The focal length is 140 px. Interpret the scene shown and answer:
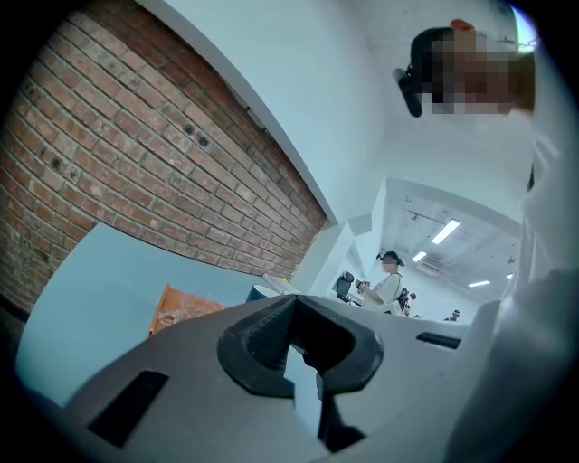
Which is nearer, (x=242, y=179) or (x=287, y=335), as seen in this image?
(x=287, y=335)

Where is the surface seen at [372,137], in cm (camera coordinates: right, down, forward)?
(80.4, -93.5, 111.3)

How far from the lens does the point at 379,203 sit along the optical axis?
3.914ft

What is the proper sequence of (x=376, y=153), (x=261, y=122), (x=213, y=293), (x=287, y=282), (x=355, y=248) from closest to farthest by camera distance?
(x=213, y=293) < (x=261, y=122) < (x=287, y=282) < (x=376, y=153) < (x=355, y=248)

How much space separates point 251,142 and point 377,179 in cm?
113.7

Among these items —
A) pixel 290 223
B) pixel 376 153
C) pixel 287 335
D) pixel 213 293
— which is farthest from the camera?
pixel 376 153

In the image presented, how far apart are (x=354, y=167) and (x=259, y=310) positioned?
119.9 cm

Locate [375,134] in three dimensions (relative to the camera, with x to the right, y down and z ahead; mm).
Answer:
(901, -1042, 1167)

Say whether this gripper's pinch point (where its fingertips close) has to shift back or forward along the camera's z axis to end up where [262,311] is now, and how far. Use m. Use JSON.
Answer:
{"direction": "back", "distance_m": 0.028}

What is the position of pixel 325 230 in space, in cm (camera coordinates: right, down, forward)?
(28.8, -0.2, 119.0)

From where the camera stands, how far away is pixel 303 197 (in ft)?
2.980

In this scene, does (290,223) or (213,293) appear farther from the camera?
(290,223)

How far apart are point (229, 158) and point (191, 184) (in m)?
0.184

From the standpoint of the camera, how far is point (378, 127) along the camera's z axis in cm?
117.7

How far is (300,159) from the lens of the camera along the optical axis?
0.611 m

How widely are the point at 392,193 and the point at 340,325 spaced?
324.1cm

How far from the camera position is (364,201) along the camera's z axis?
109.8 centimetres

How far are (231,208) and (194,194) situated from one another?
171 millimetres

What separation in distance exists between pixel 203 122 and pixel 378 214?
1586 millimetres

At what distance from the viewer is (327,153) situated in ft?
2.339

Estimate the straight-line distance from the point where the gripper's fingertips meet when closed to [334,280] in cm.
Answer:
222.2

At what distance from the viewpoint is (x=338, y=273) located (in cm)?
216.5

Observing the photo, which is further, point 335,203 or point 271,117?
point 335,203

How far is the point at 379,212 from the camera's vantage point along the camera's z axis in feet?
4.367

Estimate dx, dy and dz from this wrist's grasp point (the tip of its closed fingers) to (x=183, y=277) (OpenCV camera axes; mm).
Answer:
(-381, 107, 271)

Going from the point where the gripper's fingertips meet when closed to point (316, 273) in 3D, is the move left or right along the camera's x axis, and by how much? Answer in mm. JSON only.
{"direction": "right", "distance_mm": 184}

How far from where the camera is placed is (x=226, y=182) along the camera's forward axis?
529 mm
